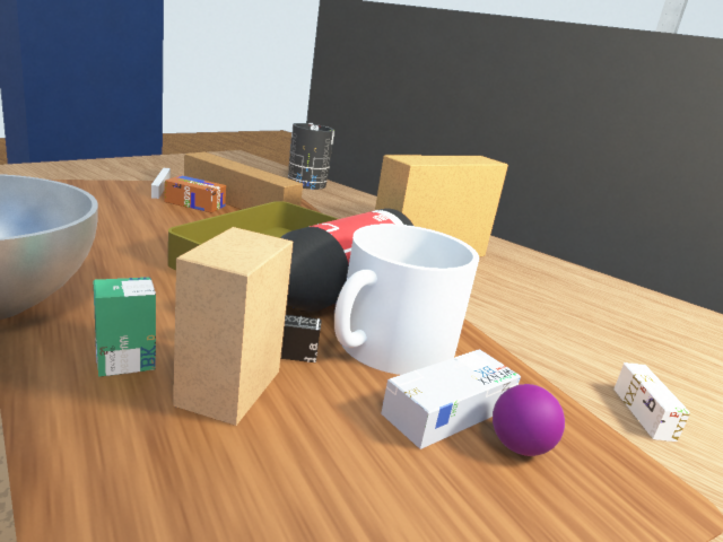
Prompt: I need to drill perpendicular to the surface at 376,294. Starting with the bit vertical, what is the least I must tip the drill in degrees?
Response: 90

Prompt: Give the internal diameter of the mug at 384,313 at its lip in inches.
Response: 3

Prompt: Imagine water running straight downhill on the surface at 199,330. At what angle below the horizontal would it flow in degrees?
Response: 90

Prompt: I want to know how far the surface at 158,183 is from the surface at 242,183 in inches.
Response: 4

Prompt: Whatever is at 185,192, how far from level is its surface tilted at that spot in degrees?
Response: 90

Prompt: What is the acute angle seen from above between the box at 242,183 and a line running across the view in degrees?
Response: 33

